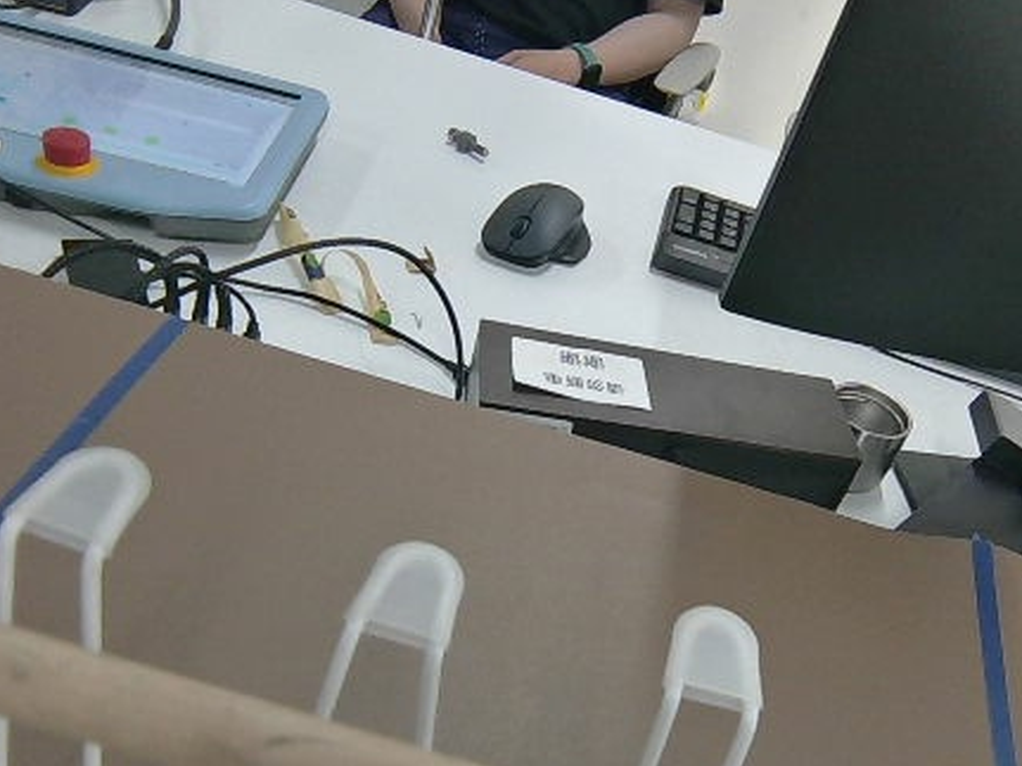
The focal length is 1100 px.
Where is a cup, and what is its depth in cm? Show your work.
Position in the image: (878, 420)
Opposite edges: (871, 387), (882, 478)
Apparent span = sqrt((882 - 871)^2 + (478 - 387)^2) = 92 px
True span ≈ 6.3 cm
Depth = focal length * true span / apparent span = 1100 * 6.3 / 92 = 75.3 cm
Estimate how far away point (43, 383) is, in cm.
45.8
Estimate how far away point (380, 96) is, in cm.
97.1
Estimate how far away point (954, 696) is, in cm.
46.6
